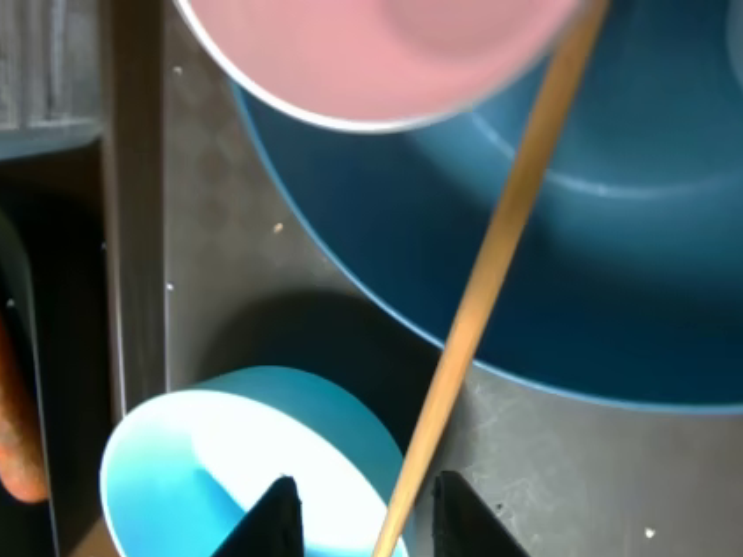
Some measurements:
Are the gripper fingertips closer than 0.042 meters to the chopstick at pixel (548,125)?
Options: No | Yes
No
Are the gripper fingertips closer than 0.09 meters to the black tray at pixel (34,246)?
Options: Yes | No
No
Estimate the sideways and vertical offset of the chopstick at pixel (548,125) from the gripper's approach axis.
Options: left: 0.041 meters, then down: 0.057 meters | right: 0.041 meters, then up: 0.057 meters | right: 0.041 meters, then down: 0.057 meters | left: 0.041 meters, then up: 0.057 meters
right: 0.041 meters, then up: 0.057 meters
